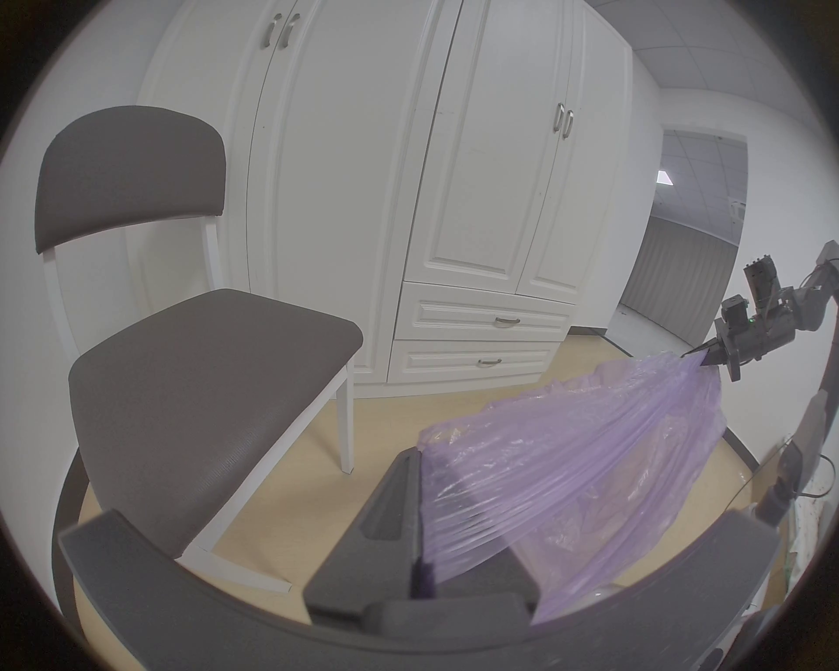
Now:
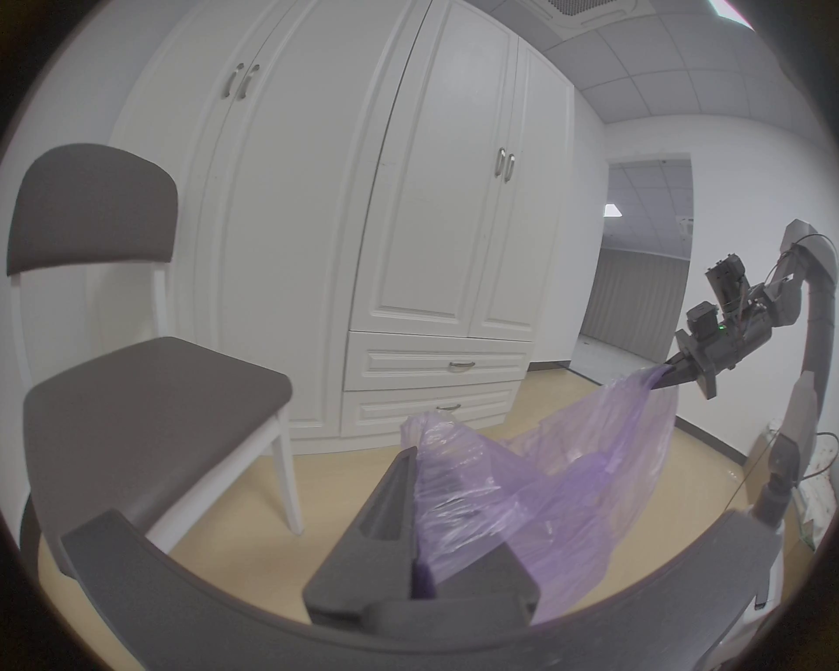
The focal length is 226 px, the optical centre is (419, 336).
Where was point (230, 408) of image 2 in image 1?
[311, 353]
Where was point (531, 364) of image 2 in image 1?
[571, 328]
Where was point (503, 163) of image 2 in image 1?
[561, 118]
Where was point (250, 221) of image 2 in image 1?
[305, 171]
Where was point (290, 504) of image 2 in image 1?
[345, 444]
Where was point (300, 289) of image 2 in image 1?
[357, 239]
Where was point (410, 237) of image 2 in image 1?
[468, 189]
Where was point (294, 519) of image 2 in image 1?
[346, 459]
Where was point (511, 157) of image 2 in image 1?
[570, 114]
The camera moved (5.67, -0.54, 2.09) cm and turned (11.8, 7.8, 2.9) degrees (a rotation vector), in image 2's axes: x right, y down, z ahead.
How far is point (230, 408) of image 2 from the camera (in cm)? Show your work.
In image 1: (311, 353)
Lens distortion: too large to triangulate
Depth by eye ≈ 21.1 cm
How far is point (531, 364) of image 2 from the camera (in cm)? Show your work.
In image 1: (571, 328)
Lens distortion: too large to triangulate
Depth by eye ≈ 193.3 cm
